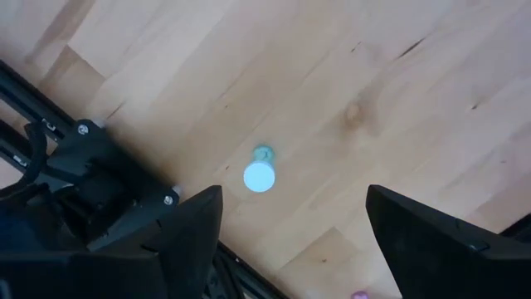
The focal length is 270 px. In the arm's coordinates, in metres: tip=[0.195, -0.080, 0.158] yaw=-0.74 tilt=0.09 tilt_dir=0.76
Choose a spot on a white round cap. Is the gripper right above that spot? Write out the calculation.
White round cap: pixel (259, 174)
Going straight down, the gripper lands at: (277, 128)
Error right in the picture ≈ -0.018 m
Error up in the picture ≈ -0.028 m
Picture right, in the arm's axes = (cos(yaw), sin(yaw)) = (cos(-0.74), sin(-0.74)) = (0.738, -0.674)
Picture up, in the arm's axes = (-sin(yaw), cos(yaw)) = (0.674, 0.738)
Move = error right · picture right + error up · picture up = -0.018 · (0.738, -0.674) + (-0.028) · (0.674, 0.738) = (-0.032, -0.009) m
Target = tip + move = (0.195, -0.080) + (-0.032, -0.009) = (0.163, -0.089) m
Length of the move = √((-0.032)² + (-0.009)²) = 0.033 m
Lined up (within 0.02 m)? 0.033 ≥ 0.02, so no
